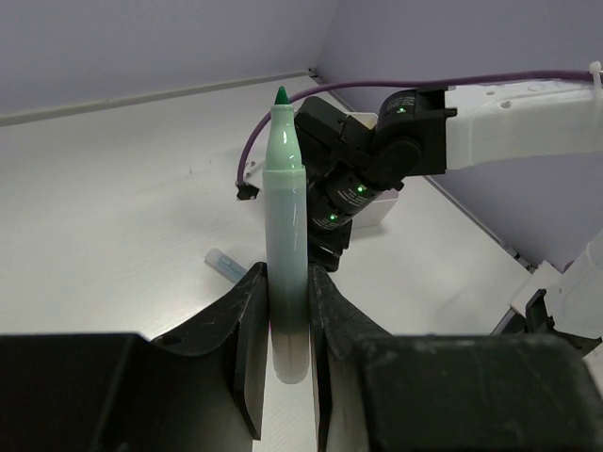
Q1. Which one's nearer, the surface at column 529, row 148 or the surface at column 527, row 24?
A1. the surface at column 529, row 148

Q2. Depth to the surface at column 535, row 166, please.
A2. 70.3 centimetres

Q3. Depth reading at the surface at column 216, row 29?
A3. 71.4 centimetres

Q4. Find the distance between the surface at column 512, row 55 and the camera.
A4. 66.3 centimetres

